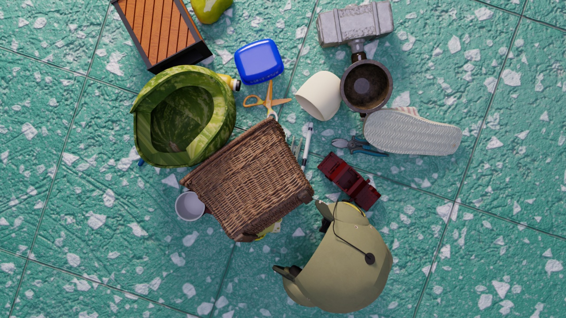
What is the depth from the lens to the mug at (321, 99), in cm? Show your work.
Opposite edges: (338, 77), (307, 112)
True size across the view ≈ 11.6 cm
Apparent size = √((338 - 307)² + (112 - 77)²) = 47 px
Focal length ≈ 410 px
Distance from the camera = focal length × true size / apparent size = 410 × 11.6 / 47 = 101.2 cm
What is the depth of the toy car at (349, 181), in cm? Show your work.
Opposite edges: (324, 158), (374, 203)
True size across the view ≈ 16.9 cm
Apparent size = √((374 - 324)² + (203 - 158)²) = 67 px
Distance from the camera = focal length × true size / apparent size = 410 × 16.9 / 67 = 103.4 cm
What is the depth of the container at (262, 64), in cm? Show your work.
Opposite edges: (237, 69), (280, 54)
True size across the view ≈ 11.2 cm
Apparent size = √((280 - 237)² + (69 - 54)²) = 46 px
Distance from the camera = focal length × true size / apparent size = 410 × 11.2 / 46 = 99.8 cm
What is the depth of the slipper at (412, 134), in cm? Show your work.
Opposite edges: (362, 128), (461, 133)
True size across the view ≈ 24.5 cm
Apparent size = √((461 - 362)² + (133 - 128)²) = 99 px
Distance from the camera = focal length × true size / apparent size = 410 × 24.5 / 99 = 101.5 cm
